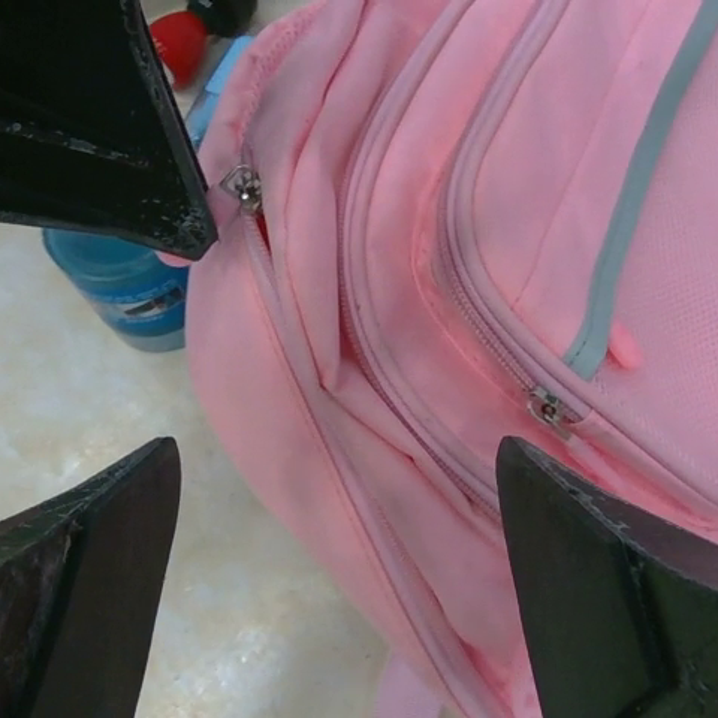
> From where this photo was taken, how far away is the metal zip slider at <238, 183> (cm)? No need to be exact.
19 cm
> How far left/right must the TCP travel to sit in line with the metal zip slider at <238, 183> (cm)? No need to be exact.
Left 3 cm
